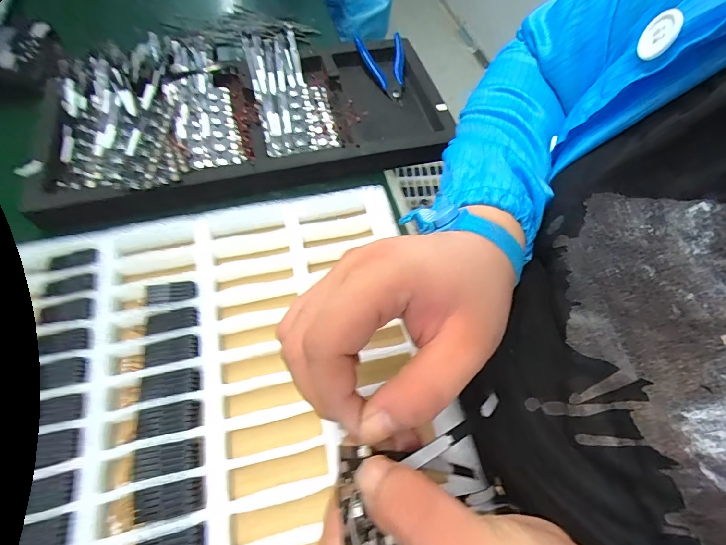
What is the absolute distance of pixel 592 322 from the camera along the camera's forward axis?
0.667ft

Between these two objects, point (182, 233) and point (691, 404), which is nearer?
point (691, 404)

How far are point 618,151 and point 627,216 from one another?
0.039m

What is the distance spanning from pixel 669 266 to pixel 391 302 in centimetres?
13.2

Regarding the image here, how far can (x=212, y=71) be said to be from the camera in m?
0.465

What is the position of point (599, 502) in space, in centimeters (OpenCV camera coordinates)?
(12.9, 12.5, 19.9)

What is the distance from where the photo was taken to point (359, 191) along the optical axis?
34.8 centimetres

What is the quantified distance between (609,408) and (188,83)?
20.83 inches

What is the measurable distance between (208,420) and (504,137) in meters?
0.286

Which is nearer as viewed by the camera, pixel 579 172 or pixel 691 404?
pixel 691 404

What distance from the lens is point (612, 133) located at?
0.202 m

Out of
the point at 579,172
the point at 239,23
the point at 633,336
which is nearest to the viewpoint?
the point at 633,336

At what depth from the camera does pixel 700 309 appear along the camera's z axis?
0.529 feet

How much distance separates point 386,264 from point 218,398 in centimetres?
18.8

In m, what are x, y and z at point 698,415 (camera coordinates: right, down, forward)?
(0.146, 0.062, 0.160)

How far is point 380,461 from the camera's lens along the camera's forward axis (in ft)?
0.471

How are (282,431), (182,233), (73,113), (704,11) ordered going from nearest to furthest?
(704,11) < (282,431) < (182,233) < (73,113)

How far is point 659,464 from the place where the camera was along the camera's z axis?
173mm

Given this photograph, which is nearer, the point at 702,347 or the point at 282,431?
the point at 702,347

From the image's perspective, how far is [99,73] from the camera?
0.461 meters

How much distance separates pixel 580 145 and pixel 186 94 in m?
0.436

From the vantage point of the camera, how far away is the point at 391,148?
42.8cm

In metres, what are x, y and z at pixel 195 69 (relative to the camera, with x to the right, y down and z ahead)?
(-0.210, -0.254, 0.459)
